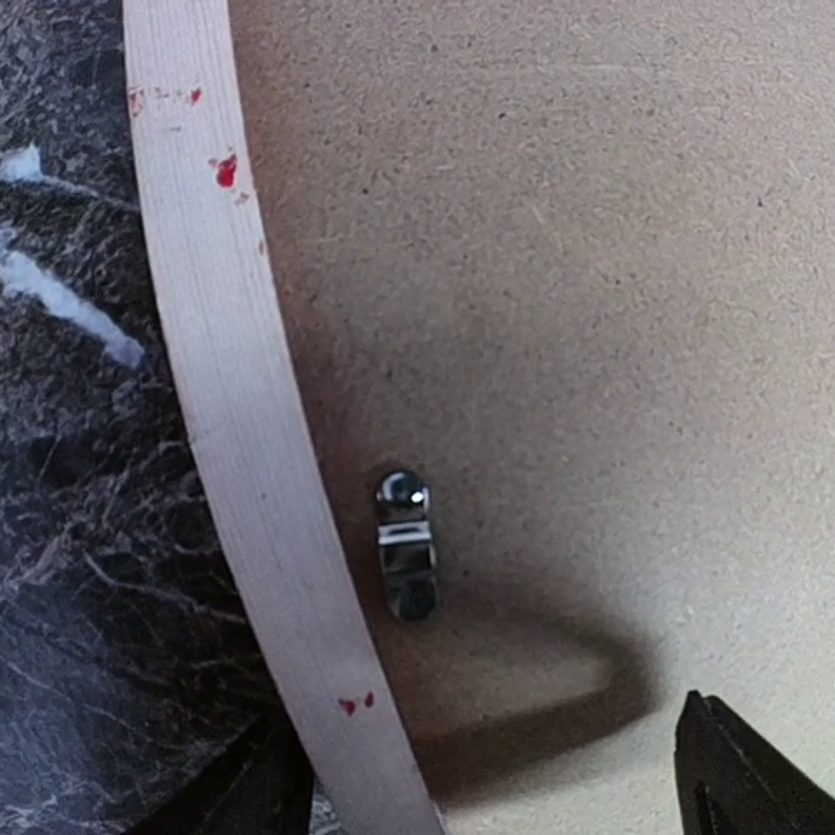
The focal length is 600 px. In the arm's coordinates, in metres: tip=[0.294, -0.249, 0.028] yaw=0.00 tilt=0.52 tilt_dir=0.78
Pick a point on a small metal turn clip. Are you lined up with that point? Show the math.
Small metal turn clip: at (407, 543)
Spot straight below the gripper: (477, 712)
Gap right in the picture ≈ -0.011 m
Gap up in the picture ≈ 0.034 m
Picture right, in the arm's axes = (cos(yaw), sin(yaw)) = (cos(0.00), sin(0.00)) = (1.000, 0.000)
Picture up, in the arm's axes = (-sin(yaw), cos(yaw)) = (0.000, 1.000)
Move = gap right · picture right + gap up · picture up = -0.011 · (1.000, 0.000) + 0.034 · (0.000, 1.000) = (-0.011, 0.034) m
Target = tip + move = (0.294, -0.249) + (-0.011, 0.034) = (0.283, -0.215) m
Length of the move = √((-0.011)² + 0.034²) = 0.036 m
Lined up (within 0.02 m)? 0.036 ≥ 0.02, so no
